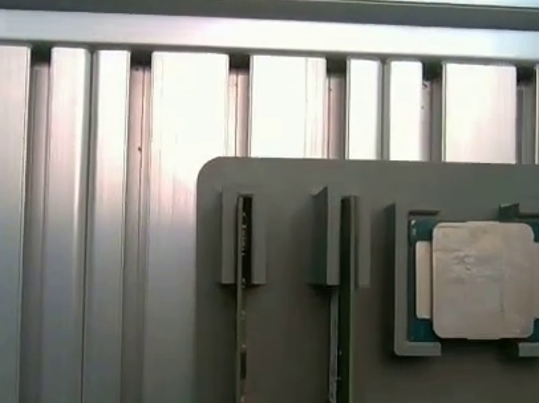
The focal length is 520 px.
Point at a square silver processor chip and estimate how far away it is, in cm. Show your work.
Position in the image: (487, 269)
Endpoints: (487, 222), (487, 338)
Span in pixels = 338 - 222 = 116 px
Physical span: about 4.3 cm
Distance = focal length * physical span / span in pixels = 520 * 4.3 / 116 = 19.3 cm
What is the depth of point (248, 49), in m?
0.214
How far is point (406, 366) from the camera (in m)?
0.202
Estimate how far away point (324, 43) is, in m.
0.214
